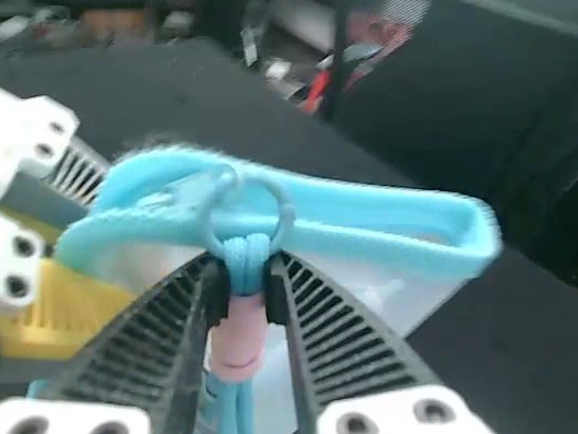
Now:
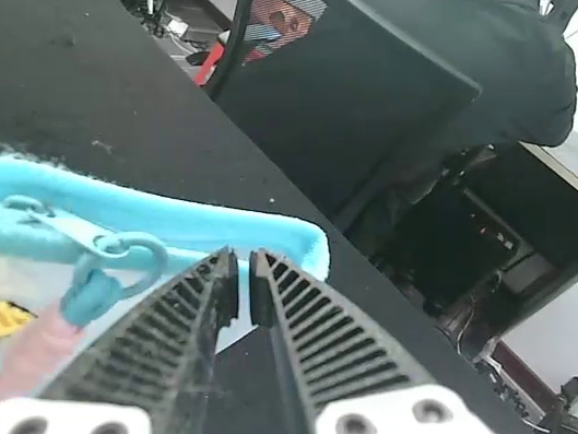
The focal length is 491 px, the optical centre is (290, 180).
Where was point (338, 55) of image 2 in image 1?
[446, 51]
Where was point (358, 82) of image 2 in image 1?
[474, 74]
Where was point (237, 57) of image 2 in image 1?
[341, 80]
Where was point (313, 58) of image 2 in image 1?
[419, 61]
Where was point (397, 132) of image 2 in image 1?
[529, 118]
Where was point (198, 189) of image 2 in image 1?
hidden
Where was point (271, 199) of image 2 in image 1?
hidden
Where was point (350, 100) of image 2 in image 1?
[468, 94]
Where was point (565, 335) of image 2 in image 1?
out of view
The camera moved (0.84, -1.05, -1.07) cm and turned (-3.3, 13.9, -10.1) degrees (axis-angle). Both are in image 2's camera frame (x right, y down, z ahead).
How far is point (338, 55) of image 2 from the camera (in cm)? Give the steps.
Match in image 1: (446, 51)
Lens distortion: small
Corrected for the turn = (446, 51) rotated by (3.3, -13.9, 10.1) degrees = (345, 46)
Shift in y = 46 - 55 = -9 px, too small to triangulate
Estimated depth ≈ 75.0 cm
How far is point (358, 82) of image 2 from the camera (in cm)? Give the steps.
Match in image 1: (474, 74)
Lens distortion: small
Corrected for the turn = (474, 74) rotated by (3.3, -13.9, 10.1) degrees = (366, 74)
Shift in x = 366 - 358 = 8 px, too small to triangulate
Estimated depth ≈ 74.9 cm
